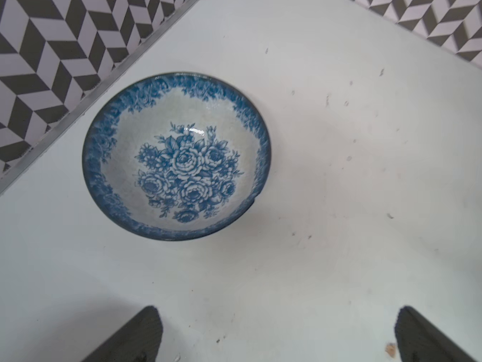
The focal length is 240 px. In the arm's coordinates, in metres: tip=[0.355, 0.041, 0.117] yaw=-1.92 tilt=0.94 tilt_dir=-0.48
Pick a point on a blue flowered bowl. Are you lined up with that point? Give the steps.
Blue flowered bowl: pixel (177, 155)
Spot straight below the gripper: (232, 303)
Gap right in the picture ≈ -0.063 m
Gap up in the picture ≈ 0.126 m
Picture right, in the arm's axes = (cos(yaw), sin(yaw)) = (cos(-1.92), sin(-1.92)) = (-0.342, -0.940)
Picture up, in the arm's axes = (-sin(yaw), cos(yaw)) = (0.940, -0.342)
Move = gap right × picture right + gap up × picture up = -0.063 × (-0.342, -0.940) + 0.126 × (0.940, -0.342) = (0.140, 0.016) m
New position = tip + move = (0.355, 0.041) + (0.140, 0.016) = (0.495, 0.057) m
Length of the move = √(0.140² + 0.016²) = 0.141 m
Lined up (within 0.02 m)? 0.141 ≥ 0.02, so no
